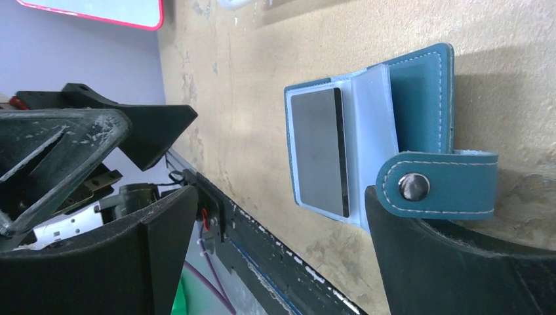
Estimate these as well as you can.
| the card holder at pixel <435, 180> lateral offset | 4.7 centimetres right |
